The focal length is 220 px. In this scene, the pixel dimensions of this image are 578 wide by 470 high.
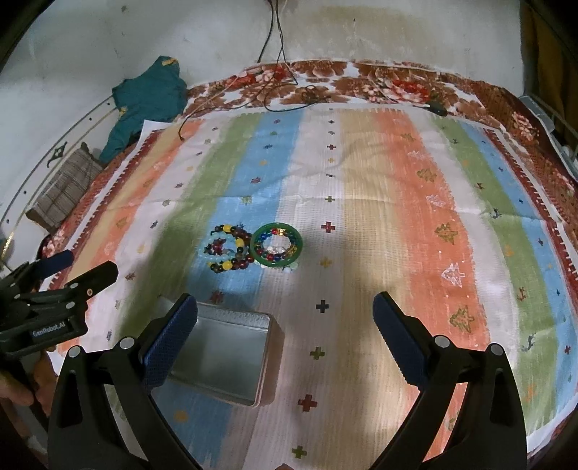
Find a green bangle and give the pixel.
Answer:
(276, 245)

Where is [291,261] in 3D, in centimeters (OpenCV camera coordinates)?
(0.4, 3.3, 29.5)

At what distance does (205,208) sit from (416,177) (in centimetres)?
39.7

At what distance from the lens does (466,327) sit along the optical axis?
0.196m

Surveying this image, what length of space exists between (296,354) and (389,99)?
749 mm

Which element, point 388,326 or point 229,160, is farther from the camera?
point 229,160

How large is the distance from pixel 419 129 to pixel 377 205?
33.2 cm

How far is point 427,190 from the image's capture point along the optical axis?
33.4 cm

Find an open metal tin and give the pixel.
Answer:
(220, 362)

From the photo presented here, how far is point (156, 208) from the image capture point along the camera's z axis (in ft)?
1.365

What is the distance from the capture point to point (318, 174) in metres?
0.393

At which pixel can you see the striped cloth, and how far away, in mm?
[415,203], 322 mm

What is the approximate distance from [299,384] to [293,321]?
0.252ft

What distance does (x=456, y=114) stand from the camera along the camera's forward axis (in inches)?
19.73

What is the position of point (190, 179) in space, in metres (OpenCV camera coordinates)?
(-0.221, -0.130, 0.458)

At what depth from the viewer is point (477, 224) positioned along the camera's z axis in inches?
10.96

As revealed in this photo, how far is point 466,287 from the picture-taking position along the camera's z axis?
22.7cm

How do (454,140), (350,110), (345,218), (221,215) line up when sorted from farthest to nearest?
(350,110) → (454,140) → (221,215) → (345,218)

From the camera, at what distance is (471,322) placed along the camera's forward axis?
198 mm

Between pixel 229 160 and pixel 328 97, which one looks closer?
pixel 229 160
